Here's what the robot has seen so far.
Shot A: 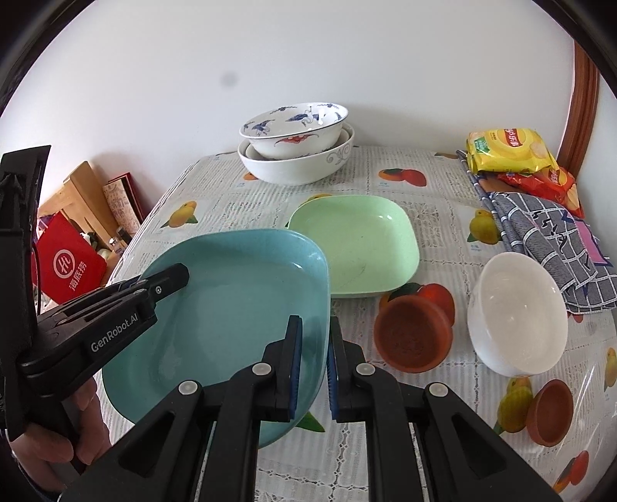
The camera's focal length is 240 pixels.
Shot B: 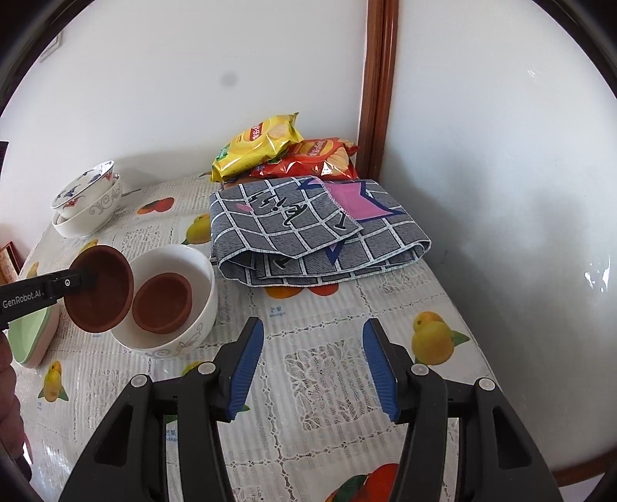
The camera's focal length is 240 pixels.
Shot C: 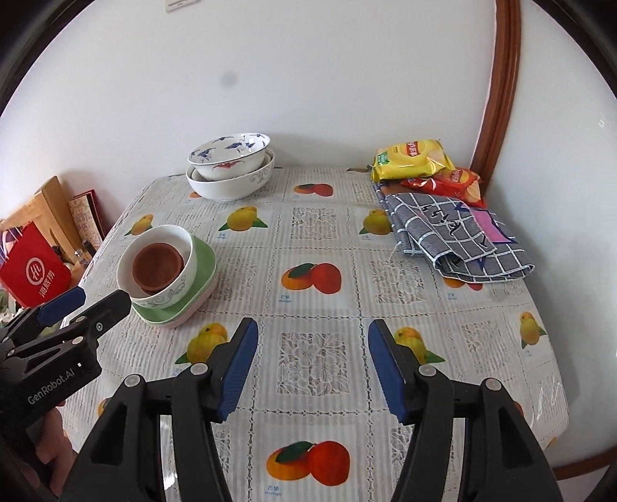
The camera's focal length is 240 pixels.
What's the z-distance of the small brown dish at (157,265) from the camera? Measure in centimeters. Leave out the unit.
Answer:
26.8
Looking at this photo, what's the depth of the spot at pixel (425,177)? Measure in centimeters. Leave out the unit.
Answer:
46.2
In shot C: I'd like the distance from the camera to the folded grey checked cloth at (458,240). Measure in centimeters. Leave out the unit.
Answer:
35.8
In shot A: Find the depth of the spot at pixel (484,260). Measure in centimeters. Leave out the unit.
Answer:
24.6
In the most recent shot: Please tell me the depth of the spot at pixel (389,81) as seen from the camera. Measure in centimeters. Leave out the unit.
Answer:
42.5
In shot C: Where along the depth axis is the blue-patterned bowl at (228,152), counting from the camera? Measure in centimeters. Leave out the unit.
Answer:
50.4
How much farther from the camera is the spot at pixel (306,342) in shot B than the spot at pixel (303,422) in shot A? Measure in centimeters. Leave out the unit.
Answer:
5.1
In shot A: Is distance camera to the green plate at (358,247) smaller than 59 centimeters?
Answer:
Yep
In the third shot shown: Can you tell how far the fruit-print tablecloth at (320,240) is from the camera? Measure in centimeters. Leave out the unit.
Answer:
38.8
